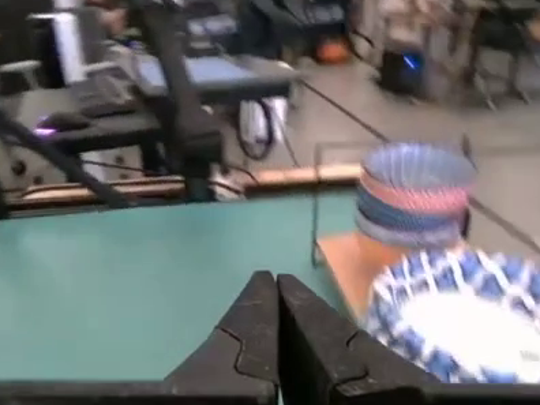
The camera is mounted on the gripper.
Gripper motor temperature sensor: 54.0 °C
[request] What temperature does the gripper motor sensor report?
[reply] 54.0 °C
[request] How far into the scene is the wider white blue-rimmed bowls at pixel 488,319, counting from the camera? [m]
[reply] Approximately 0.42 meters.
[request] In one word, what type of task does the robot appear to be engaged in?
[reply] Manipulation
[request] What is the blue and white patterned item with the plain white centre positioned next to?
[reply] It is next to the wooden stand that holds a stack of coloured, ridged items.
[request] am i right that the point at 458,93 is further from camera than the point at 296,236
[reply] Yes.
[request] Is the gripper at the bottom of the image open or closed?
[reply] Closed
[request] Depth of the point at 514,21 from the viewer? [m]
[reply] Approximately 5.47 meters.
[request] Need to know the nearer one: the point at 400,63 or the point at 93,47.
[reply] The point at 93,47.
